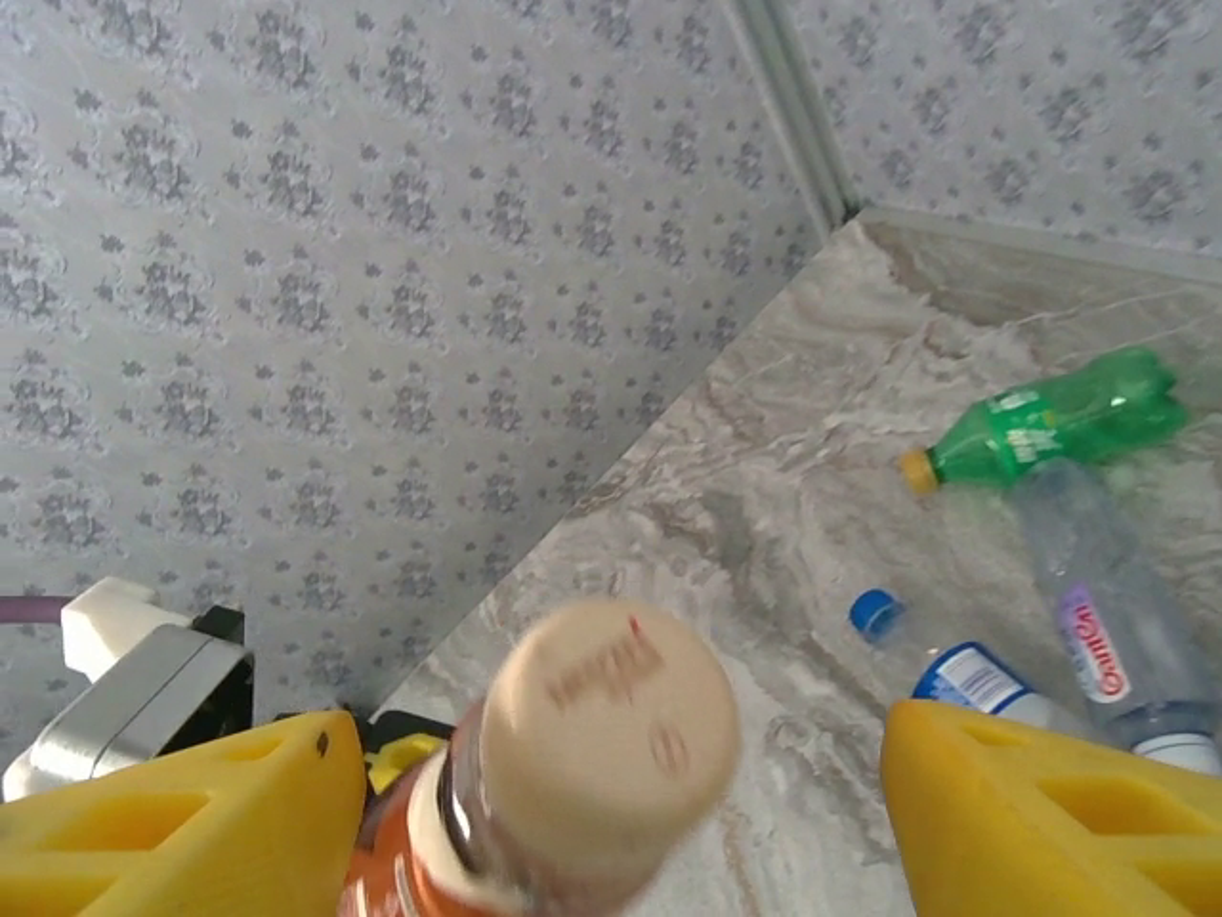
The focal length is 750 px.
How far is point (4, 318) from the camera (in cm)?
47.9
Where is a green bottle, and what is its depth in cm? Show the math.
Location: (1051, 425)
Edges: (1023, 384), (1051, 459)
Size in pixels = √((1051 - 1023)² + (459 - 384)²) = 80 px
True size ≈ 5.1 cm
Distance from the camera = focal length · true size / size in pixels = 750 · 5.1 / 80 = 47.8 cm
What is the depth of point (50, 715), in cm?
57.7
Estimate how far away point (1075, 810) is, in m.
0.07
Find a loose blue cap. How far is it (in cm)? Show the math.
Location: (875, 612)
Edges: (855, 630), (892, 594)
Size in pixels = √((892 - 855)² + (630 - 594)²) = 52 px
True size ≈ 3.2 cm
Distance from the camera = focal length · true size / size in pixels = 750 · 3.2 / 52 = 46.2 cm
